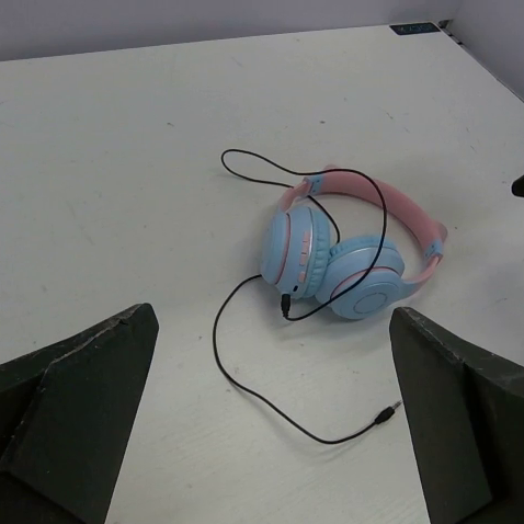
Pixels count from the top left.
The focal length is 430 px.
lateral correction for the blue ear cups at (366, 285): right
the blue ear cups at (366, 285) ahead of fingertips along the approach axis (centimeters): 14.5
